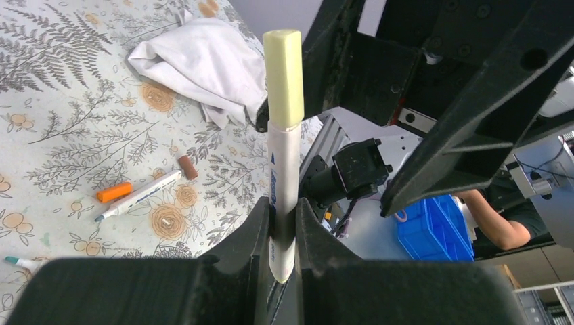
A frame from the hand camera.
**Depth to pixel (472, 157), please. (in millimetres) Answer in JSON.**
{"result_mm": 149}

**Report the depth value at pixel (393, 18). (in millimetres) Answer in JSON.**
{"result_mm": 175}

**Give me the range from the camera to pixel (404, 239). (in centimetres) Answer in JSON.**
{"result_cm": 74.2}

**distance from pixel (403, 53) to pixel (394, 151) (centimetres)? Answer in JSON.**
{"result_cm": 31.1}

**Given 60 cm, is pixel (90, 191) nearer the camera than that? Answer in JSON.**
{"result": true}

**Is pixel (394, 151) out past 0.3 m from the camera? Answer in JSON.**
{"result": true}

